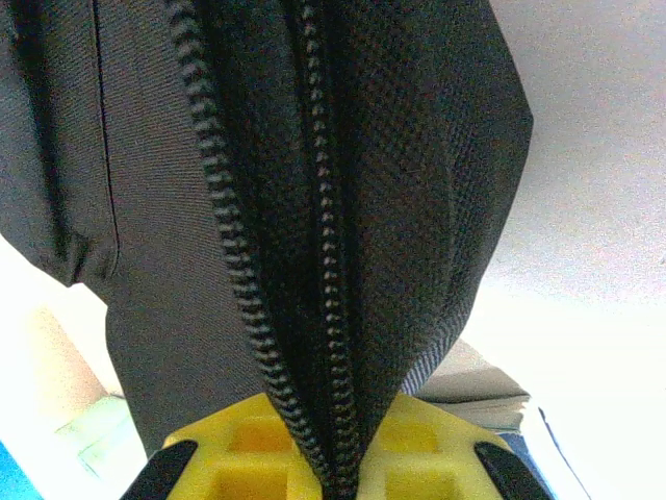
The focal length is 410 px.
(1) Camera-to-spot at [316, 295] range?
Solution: 0.062 m
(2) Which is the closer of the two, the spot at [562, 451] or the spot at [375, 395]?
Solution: The spot at [375, 395]
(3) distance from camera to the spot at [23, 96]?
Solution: 0.206 m
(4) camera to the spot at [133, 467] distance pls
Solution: 0.423 m
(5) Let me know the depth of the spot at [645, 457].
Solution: 0.124 m
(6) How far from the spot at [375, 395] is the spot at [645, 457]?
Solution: 0.113 m
